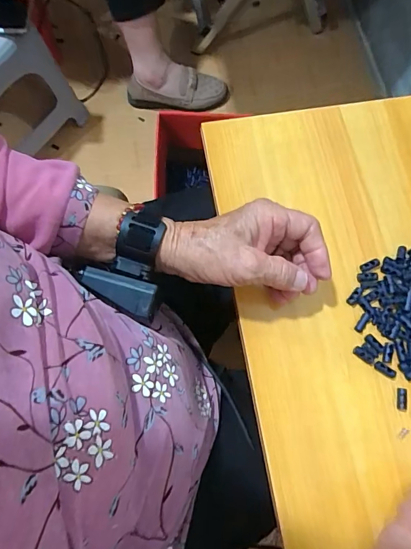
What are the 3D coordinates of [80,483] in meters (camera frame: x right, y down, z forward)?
(-0.077, 0.127, 0.230)

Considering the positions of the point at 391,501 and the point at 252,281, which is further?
the point at 391,501

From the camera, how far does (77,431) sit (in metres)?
0.240

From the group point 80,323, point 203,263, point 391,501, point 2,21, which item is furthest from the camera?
point 2,21

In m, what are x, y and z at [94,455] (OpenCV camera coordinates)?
(-0.072, 0.116, 0.243)

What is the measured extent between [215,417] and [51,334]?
0.216 metres

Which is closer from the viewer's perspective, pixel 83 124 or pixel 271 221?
pixel 271 221

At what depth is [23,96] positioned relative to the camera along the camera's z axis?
38.01 inches

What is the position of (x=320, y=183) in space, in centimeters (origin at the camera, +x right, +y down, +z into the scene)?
(11.7, -9.5, 39.8)

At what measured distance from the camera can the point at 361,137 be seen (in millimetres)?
405

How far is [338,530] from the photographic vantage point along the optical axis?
0.329 meters

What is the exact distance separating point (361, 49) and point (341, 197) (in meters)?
0.868

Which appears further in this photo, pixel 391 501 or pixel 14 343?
pixel 391 501

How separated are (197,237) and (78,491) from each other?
194 mm

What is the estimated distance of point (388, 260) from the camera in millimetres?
388

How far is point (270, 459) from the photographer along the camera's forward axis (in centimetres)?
34.7

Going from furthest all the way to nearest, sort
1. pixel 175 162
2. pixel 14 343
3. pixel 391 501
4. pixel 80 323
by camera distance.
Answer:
1. pixel 175 162
2. pixel 391 501
3. pixel 80 323
4. pixel 14 343

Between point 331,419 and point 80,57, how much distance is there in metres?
1.116

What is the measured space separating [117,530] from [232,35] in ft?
3.962

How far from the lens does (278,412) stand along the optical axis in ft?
1.170

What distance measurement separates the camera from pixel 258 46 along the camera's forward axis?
1078 mm

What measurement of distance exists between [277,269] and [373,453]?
0.615 ft

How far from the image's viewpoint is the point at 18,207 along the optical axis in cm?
29.6
